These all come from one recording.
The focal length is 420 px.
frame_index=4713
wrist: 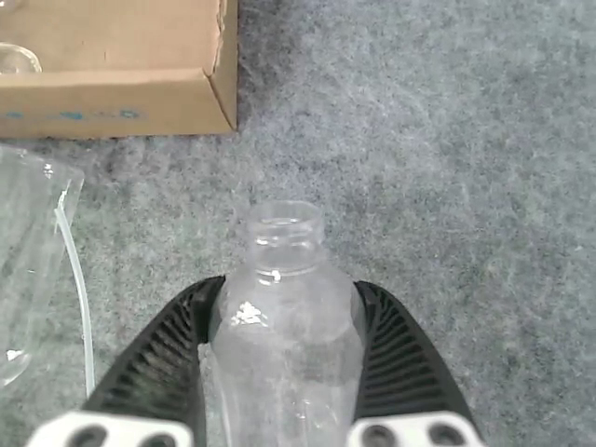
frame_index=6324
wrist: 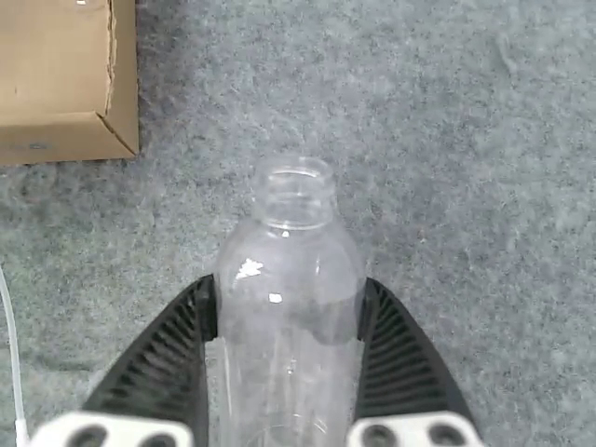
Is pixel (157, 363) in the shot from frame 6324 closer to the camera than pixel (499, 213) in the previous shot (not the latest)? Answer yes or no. Yes
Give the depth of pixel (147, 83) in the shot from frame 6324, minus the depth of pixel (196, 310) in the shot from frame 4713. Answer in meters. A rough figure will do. 0.11 metres
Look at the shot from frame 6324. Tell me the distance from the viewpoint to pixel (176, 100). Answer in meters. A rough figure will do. 0.23 metres
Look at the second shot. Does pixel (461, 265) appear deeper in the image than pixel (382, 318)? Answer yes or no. Yes
